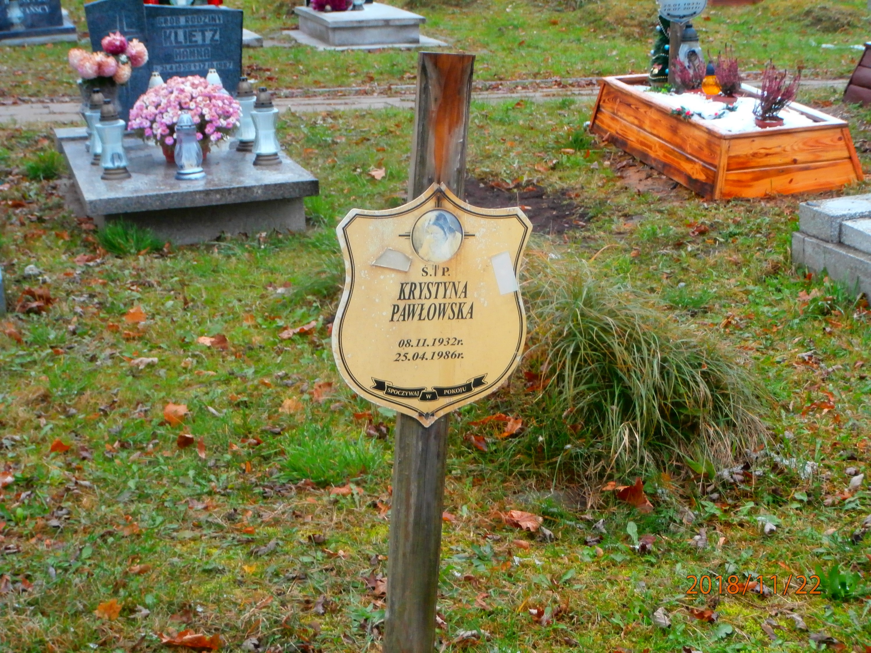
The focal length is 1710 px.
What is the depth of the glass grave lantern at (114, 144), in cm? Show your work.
Edge pixels: (106, 99), (117, 179)
Real span ~ 32.6 cm
Span in the image = sqrt((117 - 106)**2 + (179 - 99)**2) = 81 px
Distance from the camera = focal length * real span / span in the image = 1710 * 32.6 / 81 = 688.2 cm
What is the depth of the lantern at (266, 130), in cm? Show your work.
Edge pixels: (262, 86), (268, 165)
Real span ~ 32.5 cm
Span in the image = sqrt((268 - 262)**2 + (165 - 86)**2) = 79 px
Distance from the camera = focal length * real span / span in the image = 1710 * 32.5 / 79 = 703.5 cm
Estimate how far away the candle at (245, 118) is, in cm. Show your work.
Edge pixels: (245, 76), (245, 152)
Real span ~ 32.5 cm
Span in the image = 152 - 76 = 76 px
Distance from the camera = focal length * real span / span in the image = 1710 * 32.5 / 76 = 731.2 cm
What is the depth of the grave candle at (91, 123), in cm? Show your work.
Edge pixels: (96, 87), (92, 164)
Real span ~ 32.3 cm
Span in the image = sqrt((96 - 92)**2 + (164 - 87)**2) = 77 px
Distance from the camera = focal length * real span / span in the image = 1710 * 32.3 / 77 = 717.3 cm
